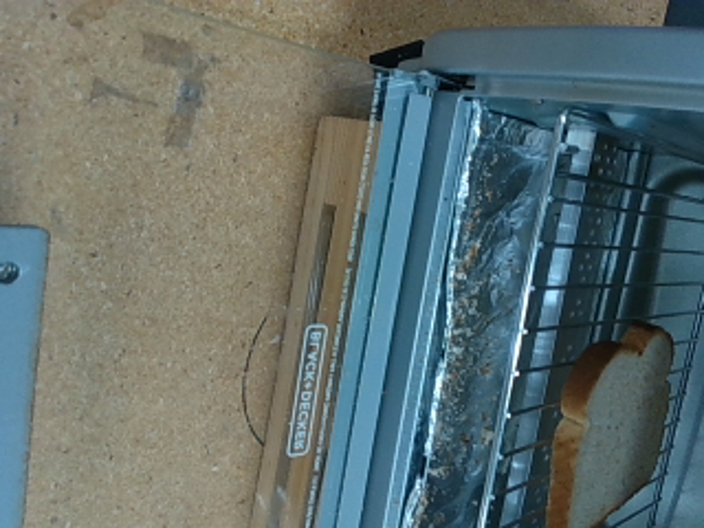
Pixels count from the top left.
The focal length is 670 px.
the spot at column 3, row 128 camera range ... 25 centimeters
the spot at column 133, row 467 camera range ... 31 centimeters
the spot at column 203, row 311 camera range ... 32 centimeters
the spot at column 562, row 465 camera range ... 31 centimeters
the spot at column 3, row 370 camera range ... 20 centimeters
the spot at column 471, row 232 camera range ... 35 centimeters
